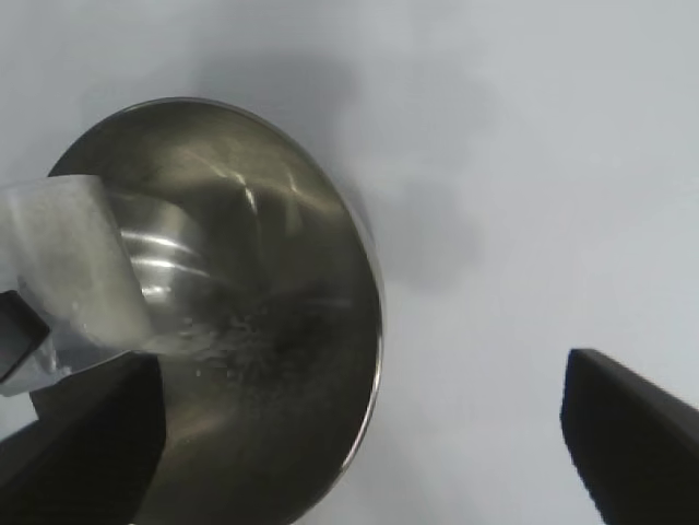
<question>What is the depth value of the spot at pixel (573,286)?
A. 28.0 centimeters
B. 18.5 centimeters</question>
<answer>A</answer>
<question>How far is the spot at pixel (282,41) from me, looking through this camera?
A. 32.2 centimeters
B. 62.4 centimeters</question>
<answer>A</answer>
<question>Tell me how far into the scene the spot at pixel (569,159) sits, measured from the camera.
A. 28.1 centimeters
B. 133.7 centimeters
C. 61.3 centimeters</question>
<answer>A</answer>
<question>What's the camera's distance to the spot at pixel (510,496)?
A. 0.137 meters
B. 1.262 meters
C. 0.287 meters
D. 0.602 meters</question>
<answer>C</answer>
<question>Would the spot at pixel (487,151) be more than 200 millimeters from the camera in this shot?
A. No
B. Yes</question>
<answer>B</answer>
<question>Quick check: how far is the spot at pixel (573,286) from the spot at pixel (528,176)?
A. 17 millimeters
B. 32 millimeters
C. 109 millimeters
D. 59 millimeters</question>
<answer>D</answer>
